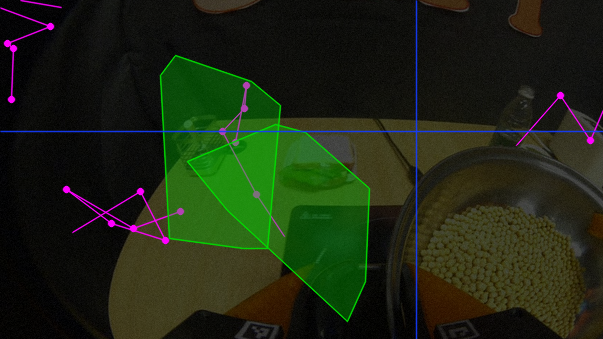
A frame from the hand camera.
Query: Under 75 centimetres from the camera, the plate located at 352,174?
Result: yep
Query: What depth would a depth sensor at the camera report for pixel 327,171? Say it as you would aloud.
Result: thirty-eight centimetres
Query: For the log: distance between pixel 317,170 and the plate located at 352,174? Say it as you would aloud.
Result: seven centimetres
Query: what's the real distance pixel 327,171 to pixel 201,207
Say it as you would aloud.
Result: twenty-three centimetres
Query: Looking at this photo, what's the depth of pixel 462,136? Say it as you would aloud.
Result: fifty centimetres
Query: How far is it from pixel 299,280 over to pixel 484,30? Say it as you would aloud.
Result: sixty-six centimetres
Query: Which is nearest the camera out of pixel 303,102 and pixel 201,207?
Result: pixel 201,207
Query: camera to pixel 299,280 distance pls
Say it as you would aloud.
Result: twelve centimetres
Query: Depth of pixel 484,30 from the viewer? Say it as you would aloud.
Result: thirty-three centimetres
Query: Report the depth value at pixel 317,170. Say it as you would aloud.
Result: thirty-nine centimetres
